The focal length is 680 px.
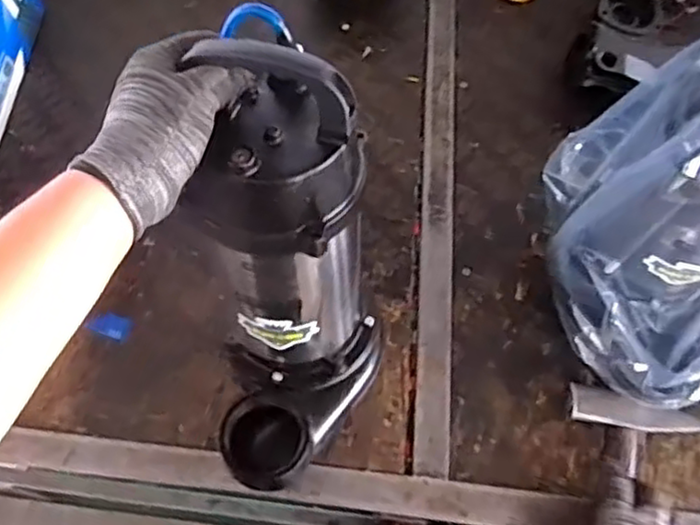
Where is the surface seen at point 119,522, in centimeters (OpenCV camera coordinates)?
(-22.8, 25.4, 67.7)

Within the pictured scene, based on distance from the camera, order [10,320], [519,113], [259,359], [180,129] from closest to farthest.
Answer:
[10,320] < [180,129] < [259,359] < [519,113]

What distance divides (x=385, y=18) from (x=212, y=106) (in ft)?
1.767

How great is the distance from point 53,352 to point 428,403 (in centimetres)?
43.9

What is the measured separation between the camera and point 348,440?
2.329 feet

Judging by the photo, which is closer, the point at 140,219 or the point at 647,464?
the point at 140,219

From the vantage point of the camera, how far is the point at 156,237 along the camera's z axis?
771mm

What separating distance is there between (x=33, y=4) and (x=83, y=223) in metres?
0.615

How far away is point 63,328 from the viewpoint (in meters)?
0.376

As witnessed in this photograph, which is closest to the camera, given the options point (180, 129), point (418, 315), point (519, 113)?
point (180, 129)

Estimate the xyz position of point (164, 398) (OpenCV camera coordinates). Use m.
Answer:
(-0.193, 0.140, 0.707)

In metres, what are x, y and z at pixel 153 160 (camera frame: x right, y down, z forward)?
(-0.114, -0.059, 0.384)

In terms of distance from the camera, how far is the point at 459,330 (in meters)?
0.751

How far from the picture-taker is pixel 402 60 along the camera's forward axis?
866 millimetres

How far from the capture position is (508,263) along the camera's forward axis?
2.574 ft

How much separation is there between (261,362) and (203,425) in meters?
0.149

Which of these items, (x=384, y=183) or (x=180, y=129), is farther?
(x=384, y=183)

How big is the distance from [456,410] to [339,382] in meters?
0.170

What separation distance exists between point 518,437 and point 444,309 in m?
0.145

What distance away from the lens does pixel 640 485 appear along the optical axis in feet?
2.034

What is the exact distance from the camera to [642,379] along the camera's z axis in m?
0.644

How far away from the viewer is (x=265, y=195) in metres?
0.439
